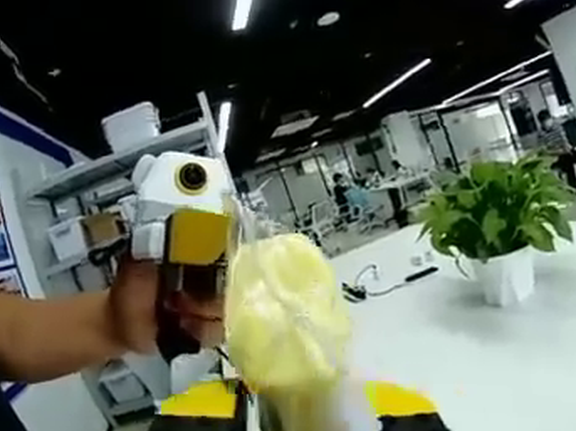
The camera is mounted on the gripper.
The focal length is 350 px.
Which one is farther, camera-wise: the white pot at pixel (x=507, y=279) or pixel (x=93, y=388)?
pixel (x=93, y=388)
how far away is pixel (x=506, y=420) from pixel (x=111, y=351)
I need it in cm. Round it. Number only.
49
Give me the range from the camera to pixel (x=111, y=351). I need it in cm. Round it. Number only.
28
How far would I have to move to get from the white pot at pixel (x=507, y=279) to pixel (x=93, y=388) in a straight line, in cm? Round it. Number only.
255
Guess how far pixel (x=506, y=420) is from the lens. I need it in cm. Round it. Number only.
36
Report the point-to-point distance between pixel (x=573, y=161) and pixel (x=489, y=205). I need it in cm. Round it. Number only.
420
